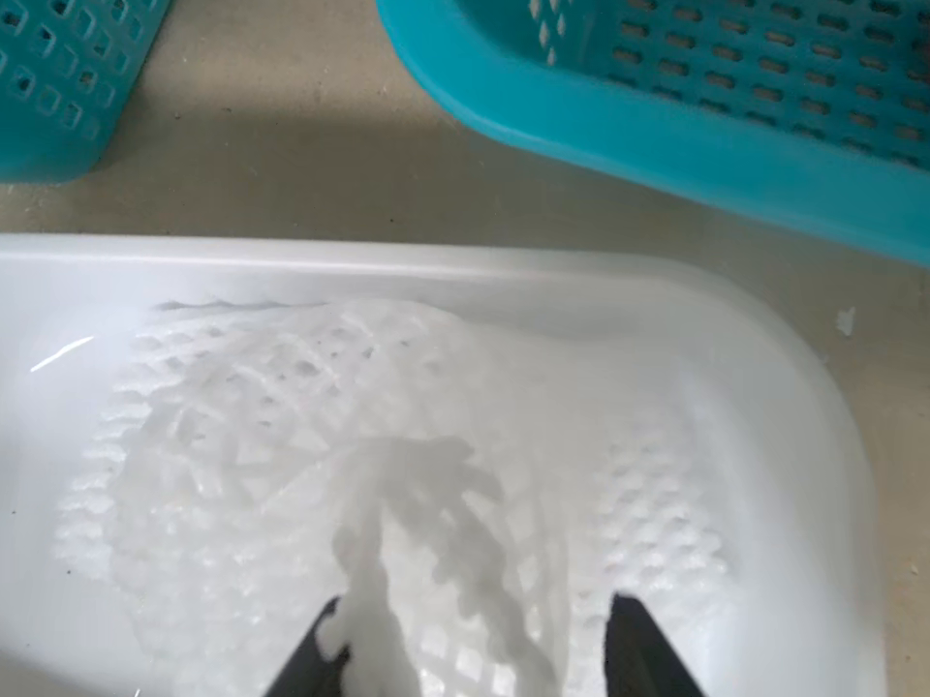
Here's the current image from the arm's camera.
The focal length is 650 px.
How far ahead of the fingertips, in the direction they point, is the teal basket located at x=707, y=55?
15.6 centimetres
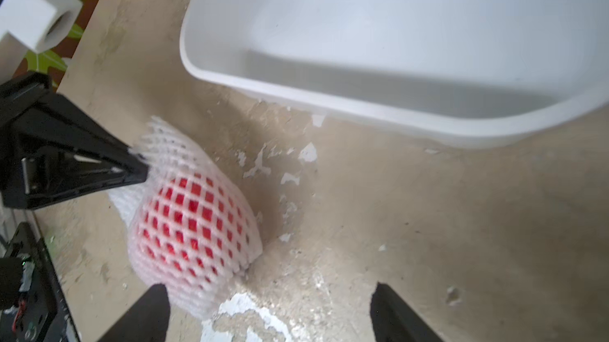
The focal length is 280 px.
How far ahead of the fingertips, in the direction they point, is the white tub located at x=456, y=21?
11.9 centimetres
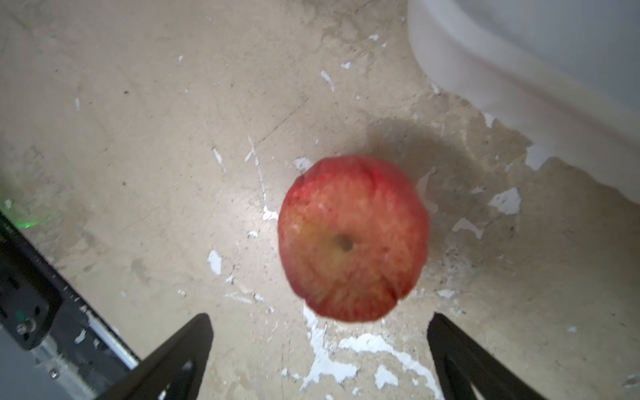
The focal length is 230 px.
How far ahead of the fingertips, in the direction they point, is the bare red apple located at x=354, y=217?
0.6 centimetres
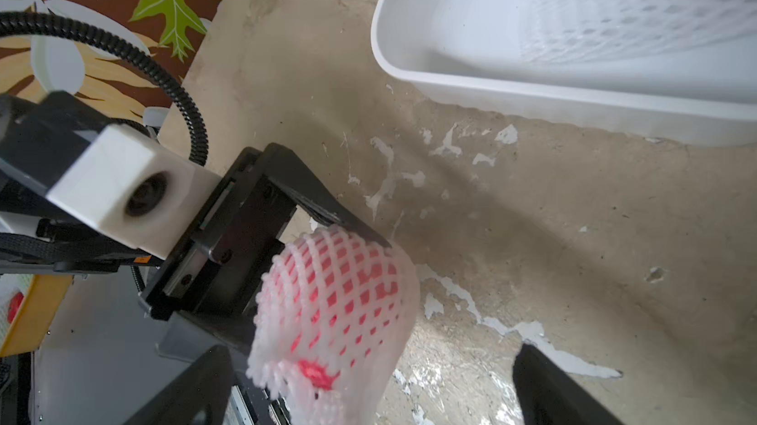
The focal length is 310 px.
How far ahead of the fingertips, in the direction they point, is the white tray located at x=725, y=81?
10.7 centimetres
